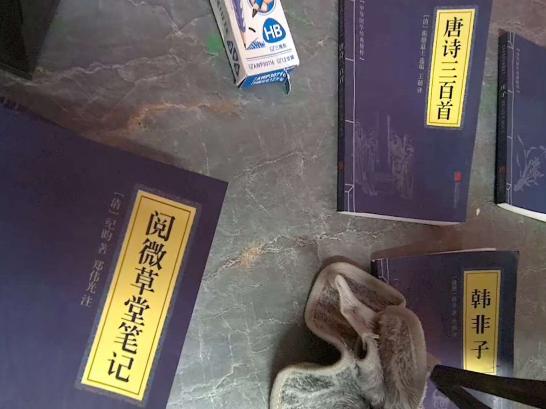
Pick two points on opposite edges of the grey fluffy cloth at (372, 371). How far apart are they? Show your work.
True span ≈ 9.5 cm
Edge pixels: (285, 368), (427, 374)
Span in the image = √((427 − 285)² + (374 − 368)²) = 142 px
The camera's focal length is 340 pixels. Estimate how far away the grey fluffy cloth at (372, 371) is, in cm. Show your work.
Depth = focal length × true span / span in the image = 340 × 9.5 / 142 = 22.7 cm
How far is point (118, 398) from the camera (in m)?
0.168
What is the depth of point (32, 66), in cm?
18.7
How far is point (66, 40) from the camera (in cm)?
20.0
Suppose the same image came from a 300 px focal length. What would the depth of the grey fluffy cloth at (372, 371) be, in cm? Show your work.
Depth = focal length × true span / span in the image = 300 × 9.5 / 142 = 20.1 cm
